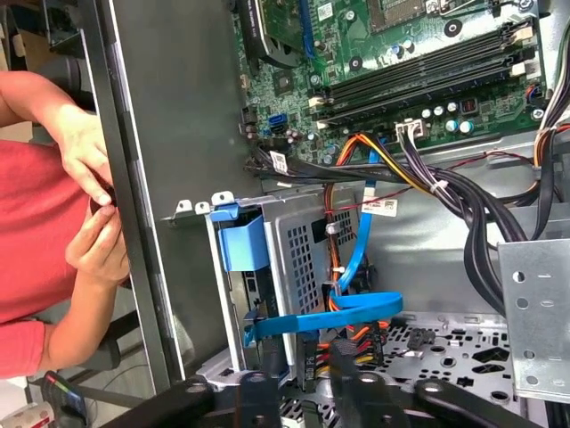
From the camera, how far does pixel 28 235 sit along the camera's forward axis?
0.65 meters

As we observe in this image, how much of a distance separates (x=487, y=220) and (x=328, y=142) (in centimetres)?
15.7

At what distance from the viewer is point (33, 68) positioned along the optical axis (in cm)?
175.9

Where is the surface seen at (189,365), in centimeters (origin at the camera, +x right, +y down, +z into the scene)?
(-6.6, 10.3, 24.7)

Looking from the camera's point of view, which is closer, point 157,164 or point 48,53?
point 157,164

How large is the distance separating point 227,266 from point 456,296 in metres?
0.20

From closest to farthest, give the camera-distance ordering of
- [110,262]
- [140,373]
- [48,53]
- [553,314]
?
[553,314] → [110,262] → [140,373] → [48,53]

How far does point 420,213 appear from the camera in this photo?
0.30 meters

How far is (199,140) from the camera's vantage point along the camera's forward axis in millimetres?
296

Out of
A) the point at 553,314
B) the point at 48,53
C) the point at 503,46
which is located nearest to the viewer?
the point at 553,314

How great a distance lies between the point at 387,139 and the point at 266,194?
148 mm

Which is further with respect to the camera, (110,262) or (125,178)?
(110,262)

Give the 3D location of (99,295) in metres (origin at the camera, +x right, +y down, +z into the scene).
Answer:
(-0.302, 0.128, 0.577)

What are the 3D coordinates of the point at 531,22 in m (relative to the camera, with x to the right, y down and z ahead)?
(0.158, -0.124, 0.223)

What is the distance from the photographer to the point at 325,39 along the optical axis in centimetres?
30.6

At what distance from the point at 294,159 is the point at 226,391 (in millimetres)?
181

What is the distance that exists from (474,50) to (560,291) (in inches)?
7.44

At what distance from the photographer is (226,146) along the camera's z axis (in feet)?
1.07

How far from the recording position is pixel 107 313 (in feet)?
2.03

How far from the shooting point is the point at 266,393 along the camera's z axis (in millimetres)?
102

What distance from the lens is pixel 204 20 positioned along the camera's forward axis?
32.0 cm

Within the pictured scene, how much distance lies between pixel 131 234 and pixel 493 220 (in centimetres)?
22.2
